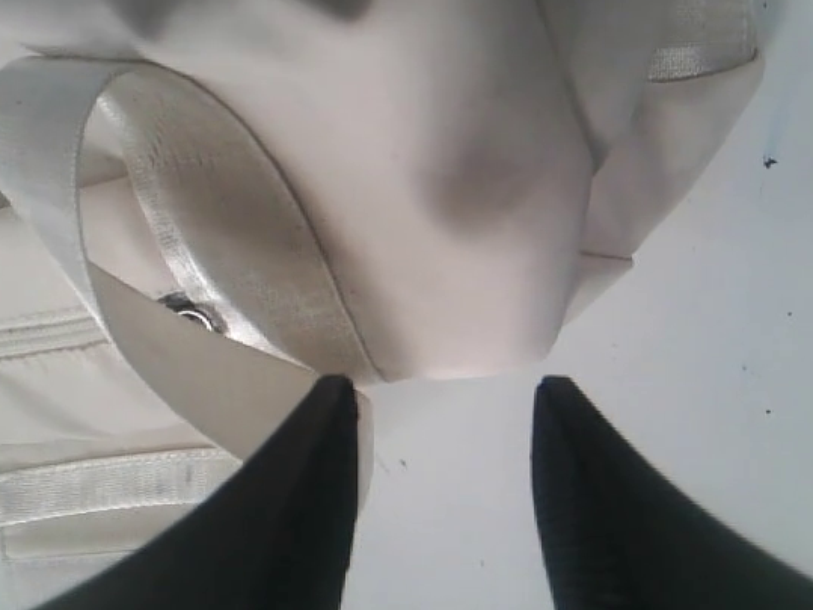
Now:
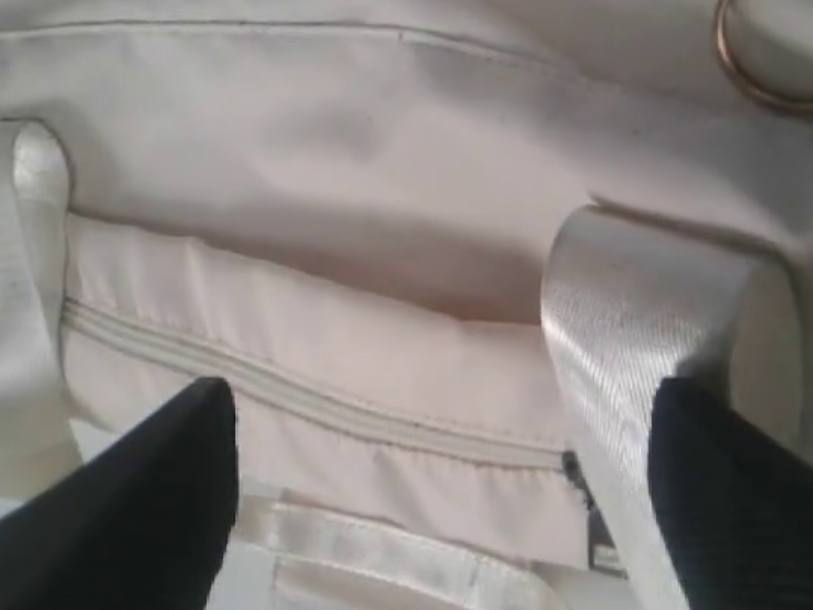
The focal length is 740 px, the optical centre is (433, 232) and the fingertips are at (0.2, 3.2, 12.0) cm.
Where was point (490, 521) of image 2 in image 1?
[134, 402]
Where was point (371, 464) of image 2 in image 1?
out of view
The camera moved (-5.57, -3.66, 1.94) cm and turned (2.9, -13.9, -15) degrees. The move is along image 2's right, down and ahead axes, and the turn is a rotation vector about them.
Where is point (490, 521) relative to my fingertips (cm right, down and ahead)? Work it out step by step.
Match in image 1: (134, 402)
Lens distortion: small
Without the rotation = (134, 402) rotated by (-2.9, 13.9, 15) degrees = (288, 372)
Disparity in x = 288 - 490 = -202 px
Pixels from centre = 288 - 433 = -145 px
Depth = (focal length * move right - pixels from centre * move ahead) / disparity = (740 * (-5.57) - (-145) * 1.94) / (-202) = (-4121.8 - (-281.3)) / (-202) = -3840.5 / (-202) = 19.0 cm
Right of the camera = (x - centre x) * depth / focal length = (490 - 433) * 19.0 / 740 = 1.5 cm
Down from the camera = (y - centre y) * depth / focal length = (521 - 232) * 19.0 / 740 = 7.4 cm
Offset = (right, down, depth) - fingertips = (1.5, 7.4, 19.0) - (0.2, 3.2, 12.0) = (1.3, 4.2, 7.0) cm
If I closed now, would that point be between the fingertips? no
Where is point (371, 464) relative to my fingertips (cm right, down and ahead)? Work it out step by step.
Match in image 1: out of view, so can't triangulate
Depth by eye ≈ 20.0 cm
Right of the camera = (x - centre x) * depth / focal length = (371 - 433) * 20.0 / 740 = -1.7 cm
Down from the camera = (y - centre y) * depth / focal length = (464 - 232) * 20.0 / 740 = 6.3 cm
Offset = (right, down, depth) - fingertips = (-1.7, 6.3, 20.0) - (0.2, 3.2, 12.0) = (-1.9, 3.1, 8.0) cm
If I closed now, would that point be between the fingertips? no
